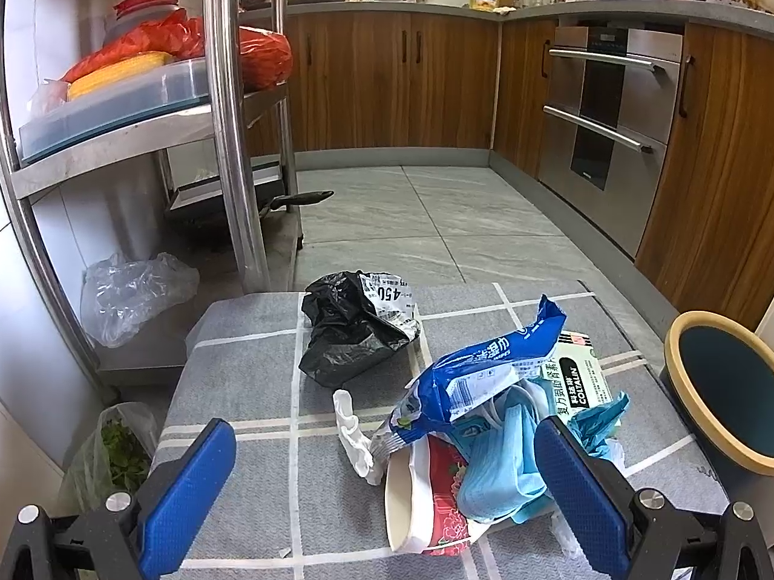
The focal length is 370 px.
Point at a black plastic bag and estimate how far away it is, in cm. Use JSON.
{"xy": [360, 314], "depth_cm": 34.7}
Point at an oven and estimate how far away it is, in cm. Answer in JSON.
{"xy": [613, 85], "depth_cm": 70.8}
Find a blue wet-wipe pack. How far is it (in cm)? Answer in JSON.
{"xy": [502, 358], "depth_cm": 22.2}
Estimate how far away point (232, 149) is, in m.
0.34
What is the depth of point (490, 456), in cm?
22.4
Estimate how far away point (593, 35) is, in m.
0.70
